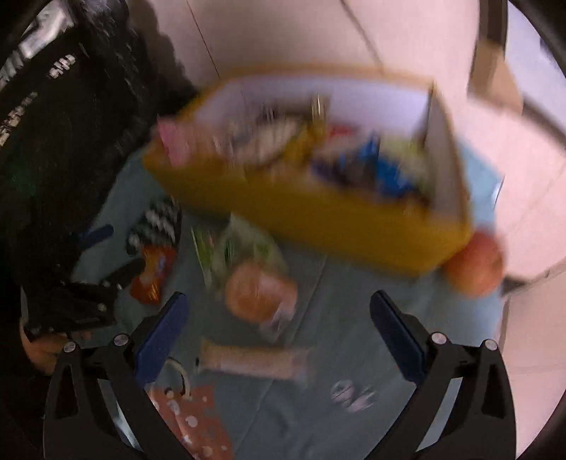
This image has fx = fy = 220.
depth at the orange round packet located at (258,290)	18.2 centimetres
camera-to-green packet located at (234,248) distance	22.8 centimetres
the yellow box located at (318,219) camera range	16.9 centimetres
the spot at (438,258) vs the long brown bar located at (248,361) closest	The spot at (438,258)
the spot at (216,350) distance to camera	18.8 centimetres
